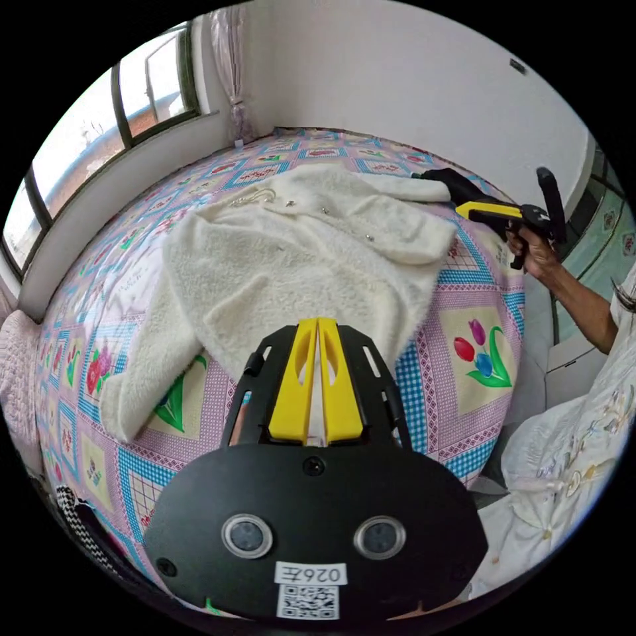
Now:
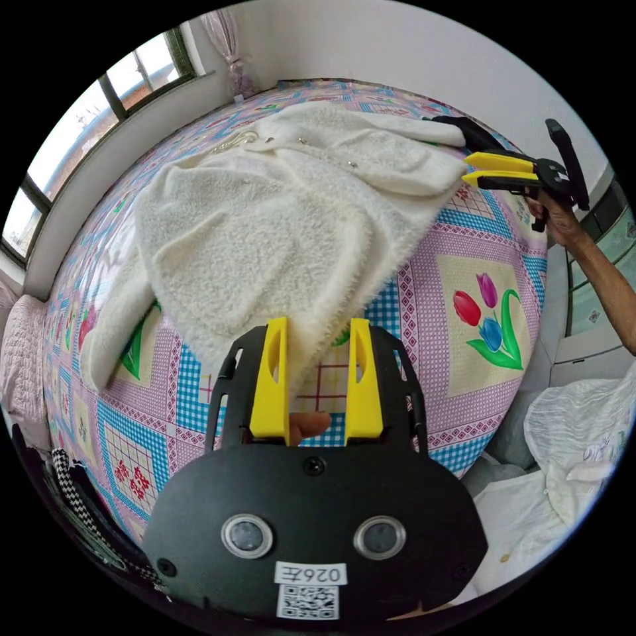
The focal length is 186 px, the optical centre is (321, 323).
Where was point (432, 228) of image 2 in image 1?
[435, 290]
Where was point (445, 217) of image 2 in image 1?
[442, 278]
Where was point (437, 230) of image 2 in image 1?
[437, 290]
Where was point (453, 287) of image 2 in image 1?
[453, 335]
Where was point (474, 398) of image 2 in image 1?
[478, 414]
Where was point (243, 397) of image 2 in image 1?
on the gripper
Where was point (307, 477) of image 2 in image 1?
on the gripper
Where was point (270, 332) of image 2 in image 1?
moved
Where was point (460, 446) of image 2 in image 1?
[473, 450]
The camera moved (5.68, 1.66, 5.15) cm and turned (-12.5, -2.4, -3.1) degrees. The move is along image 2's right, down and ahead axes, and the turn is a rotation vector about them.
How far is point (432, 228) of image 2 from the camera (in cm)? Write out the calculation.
Match in image 1: (435, 290)
Lens distortion: too large to triangulate
Depth by eye ≈ 18.2 cm
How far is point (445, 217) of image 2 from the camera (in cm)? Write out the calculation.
Match in image 1: (442, 278)
Lens distortion: too large to triangulate
Depth by eye ≈ 18.5 cm
